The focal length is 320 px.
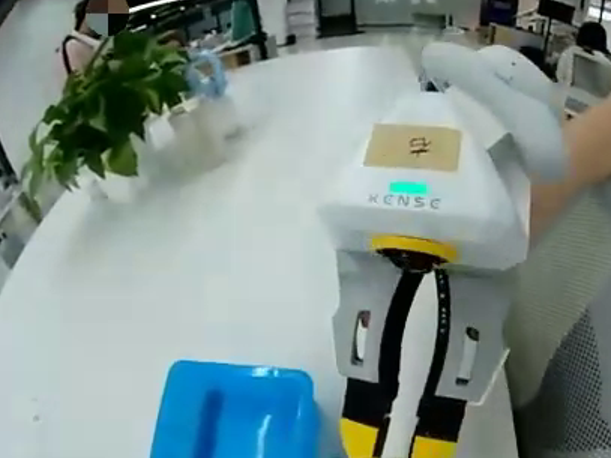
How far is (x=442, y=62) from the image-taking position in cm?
7.9

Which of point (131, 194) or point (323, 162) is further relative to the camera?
point (131, 194)

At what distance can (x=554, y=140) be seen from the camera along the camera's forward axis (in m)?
0.06

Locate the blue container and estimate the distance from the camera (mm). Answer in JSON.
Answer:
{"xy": [230, 455], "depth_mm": 203}

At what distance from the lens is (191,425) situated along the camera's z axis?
0.699 ft

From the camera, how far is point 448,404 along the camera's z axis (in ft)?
0.37

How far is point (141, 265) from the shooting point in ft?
1.38

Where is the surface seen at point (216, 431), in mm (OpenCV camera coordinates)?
(-85, 160, 221)

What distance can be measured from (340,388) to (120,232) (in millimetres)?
479

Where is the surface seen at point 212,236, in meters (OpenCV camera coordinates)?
(-0.127, 0.005, 0.419)

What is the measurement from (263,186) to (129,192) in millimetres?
351

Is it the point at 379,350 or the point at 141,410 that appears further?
the point at 141,410

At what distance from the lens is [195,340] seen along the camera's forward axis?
11.82 inches

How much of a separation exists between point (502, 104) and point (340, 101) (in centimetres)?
71.0

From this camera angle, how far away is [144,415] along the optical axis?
0.25 metres

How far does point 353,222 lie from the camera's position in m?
0.08

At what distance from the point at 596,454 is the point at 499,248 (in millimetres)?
218

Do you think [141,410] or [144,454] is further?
[141,410]
